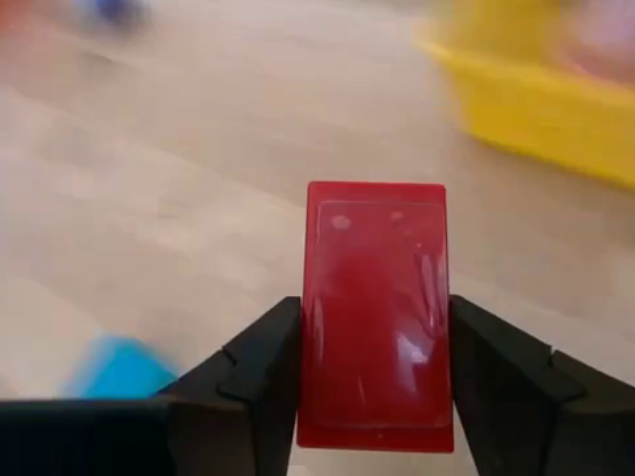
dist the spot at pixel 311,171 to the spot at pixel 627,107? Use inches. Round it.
About 5 inches apart.

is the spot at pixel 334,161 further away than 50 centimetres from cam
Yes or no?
no

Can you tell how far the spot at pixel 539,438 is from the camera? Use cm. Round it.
Depth: 6 centimetres.

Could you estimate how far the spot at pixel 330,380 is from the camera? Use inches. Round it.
Close to 4 inches.

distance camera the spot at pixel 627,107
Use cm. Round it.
13 centimetres.

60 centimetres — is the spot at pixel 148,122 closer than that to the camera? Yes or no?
yes

